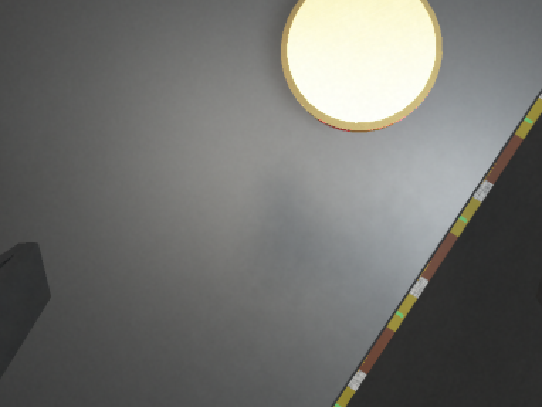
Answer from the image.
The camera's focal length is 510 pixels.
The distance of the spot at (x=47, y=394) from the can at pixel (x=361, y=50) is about 28.8 centimeters.
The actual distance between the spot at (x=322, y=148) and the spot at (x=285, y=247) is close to 6.4 centimeters.
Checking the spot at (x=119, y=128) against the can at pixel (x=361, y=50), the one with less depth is the can at pixel (x=361, y=50).
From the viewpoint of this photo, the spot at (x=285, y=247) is 31.0 centimeters away.
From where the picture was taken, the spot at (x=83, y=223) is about 32.8 centimeters away.
